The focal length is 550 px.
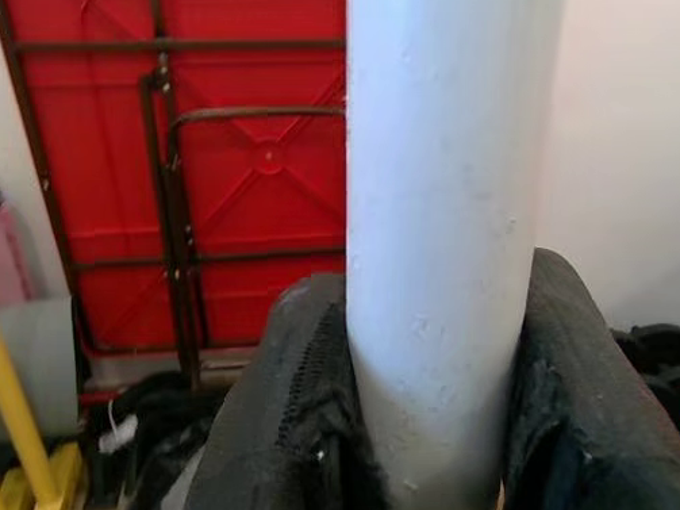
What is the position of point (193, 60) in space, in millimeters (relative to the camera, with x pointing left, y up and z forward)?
(250, 334, 941)

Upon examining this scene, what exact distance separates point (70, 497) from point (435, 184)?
4.029 ft

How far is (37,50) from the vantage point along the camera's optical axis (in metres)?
0.911

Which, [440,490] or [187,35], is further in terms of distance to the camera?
[187,35]

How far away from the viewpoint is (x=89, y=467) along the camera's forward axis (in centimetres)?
111.0

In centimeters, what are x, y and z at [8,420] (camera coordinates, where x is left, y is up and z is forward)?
(55.0, -27.4, 92.6)

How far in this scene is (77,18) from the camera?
2.944ft

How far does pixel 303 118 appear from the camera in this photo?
0.999 metres

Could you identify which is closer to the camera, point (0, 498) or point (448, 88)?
point (448, 88)

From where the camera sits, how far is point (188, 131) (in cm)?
98.8

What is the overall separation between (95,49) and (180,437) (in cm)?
65.3

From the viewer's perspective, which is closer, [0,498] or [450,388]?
[450,388]

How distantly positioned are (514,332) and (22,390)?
1.077 metres

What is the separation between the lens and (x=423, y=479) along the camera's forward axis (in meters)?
0.071

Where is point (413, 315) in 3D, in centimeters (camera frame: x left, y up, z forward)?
(-0.8, -0.7, 6.3)

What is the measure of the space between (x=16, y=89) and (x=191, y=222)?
360 mm

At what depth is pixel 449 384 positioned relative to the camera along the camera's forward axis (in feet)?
0.214

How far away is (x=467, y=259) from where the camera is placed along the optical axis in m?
0.060

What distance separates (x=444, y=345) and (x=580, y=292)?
26 millimetres

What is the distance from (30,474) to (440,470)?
3.706 feet

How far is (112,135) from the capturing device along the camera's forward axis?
98.1cm
